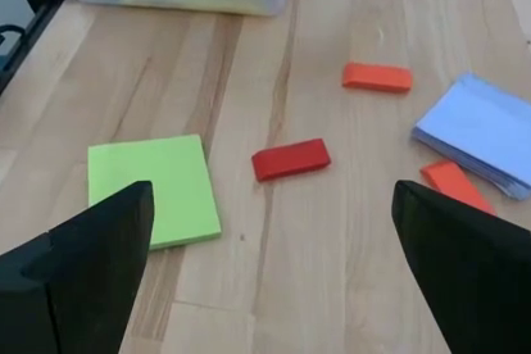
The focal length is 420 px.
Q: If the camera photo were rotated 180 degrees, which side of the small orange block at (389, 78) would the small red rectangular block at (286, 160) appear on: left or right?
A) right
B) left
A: A
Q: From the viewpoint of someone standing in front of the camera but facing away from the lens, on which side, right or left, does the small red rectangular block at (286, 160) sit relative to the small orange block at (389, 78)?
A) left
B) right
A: A
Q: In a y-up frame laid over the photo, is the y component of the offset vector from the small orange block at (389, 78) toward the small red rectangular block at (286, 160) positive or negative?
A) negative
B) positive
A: A
